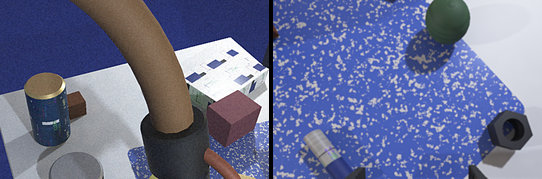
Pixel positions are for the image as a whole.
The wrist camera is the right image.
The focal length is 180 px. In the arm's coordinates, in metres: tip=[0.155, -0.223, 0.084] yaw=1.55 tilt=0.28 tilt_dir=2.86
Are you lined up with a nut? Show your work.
Nut: pixel (518, 128)
Where the gripper would land: (417, 172)
Gap right in the picture ≈ 0.094 m
Gap up in the picture ≈ 0.038 m
Picture right, in the arm's axes = (cos(yaw), sin(yaw)) = (cos(1.55), sin(1.55)) = (0.021, 1.000)
Picture up, in the arm's axes = (-sin(yaw), cos(yaw)) = (-1.000, 0.021)
Move = gap right * picture right + gap up * picture up = 0.094 * (0.021, 1.000) + 0.038 * (-1.000, 0.021) = (-0.036, 0.095) m
Goal = tip + move = (0.155, -0.223) + (-0.036, 0.095) = (0.119, -0.128) m
Distance to move = sqrt((-0.036)^2 + 0.095^2) = 0.102 m
Lined up (within 0.02 m)? 0.102 >= 0.02, so no
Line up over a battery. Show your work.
Battery: pixel (327, 155)
Where the gripper would land: (417, 172)
Gap right in the picture ≈ -0.071 m
Gap up in the picture ≈ 0.018 m
Picture right, in the arm's axes = (cos(yaw), sin(yaw)) = (cos(1.55), sin(1.55)) = (0.021, 1.000)
Picture up, in the arm's axes = (-sin(yaw), cos(yaw)) = (-1.000, 0.021)
Move = gap right * picture right + gap up * picture up = -0.071 * (0.021, 1.000) + 0.018 * (-1.000, 0.021) = (-0.019, -0.071) m
Goal = tip + move = (0.155, -0.223) + (-0.019, -0.071) = (0.136, -0.294) m
Distance to move = sqrt((-0.019)^2 + (-0.071)^2) = 0.073 m
Lined up already (within 0.02 m)? 0.073 >= 0.02, so no
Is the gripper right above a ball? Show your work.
Ball: pixel (447, 19)
Where the gripper would land: (417, 172)
Gap right in the picture ≈ 0.024 m
Gap up in the picture ≈ 0.126 m
Picture right, in the arm's axes = (cos(yaw), sin(yaw)) = (cos(1.55), sin(1.55)) = (0.021, 1.000)
Picture up, in the arm's axes = (-sin(yaw), cos(yaw)) = (-1.000, 0.021)
Move = gap right * picture right + gap up * picture up = 0.024 * (0.021, 1.000) + 0.126 * (-1.000, 0.021) = (-0.125, 0.027) m
Goal = tip + move = (0.155, -0.223) + (-0.125, 0.027) = (0.030, -0.196) m
Distance to move = sqrt((-0.125)^2 + 0.027^2) = 0.128 m
Lined up (within 0.02 m)? 0.128 >= 0.02, so no
